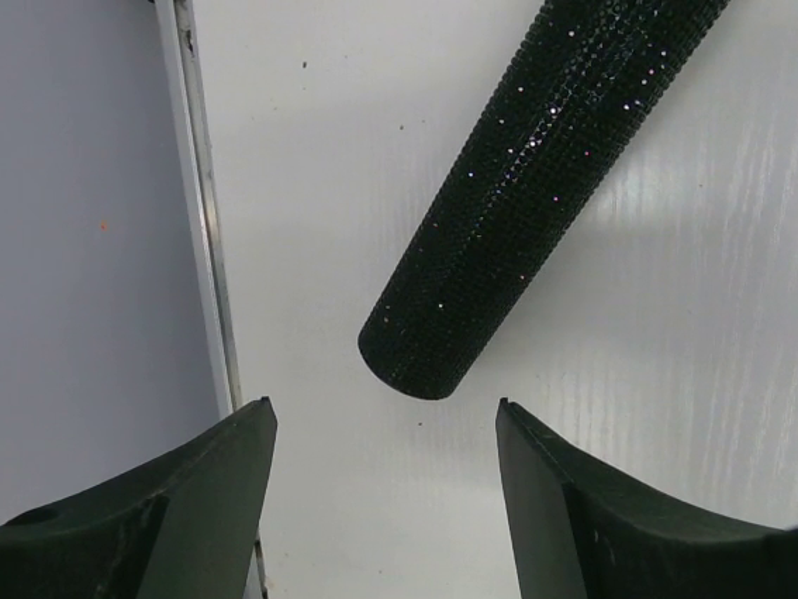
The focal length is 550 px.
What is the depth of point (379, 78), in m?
0.191
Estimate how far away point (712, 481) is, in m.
0.177
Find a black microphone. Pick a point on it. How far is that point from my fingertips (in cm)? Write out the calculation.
Where the fingertips would meet: at (385, 414), depth ≈ 14.9 cm
Black microphone: at (518, 183), depth ≈ 14.5 cm
Ahead = object depth - fingertip depth = 14.5 - 14.9 = -0.4 cm
Right of the fingertips ≈ 3.5 cm
Down from the fingertips ≈ -6.1 cm
Total distance = √(ahead² + right² + down²) = √((-0.4)² + 3.5² + (-6.1)²) = 7.0 cm
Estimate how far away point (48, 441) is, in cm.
23.6
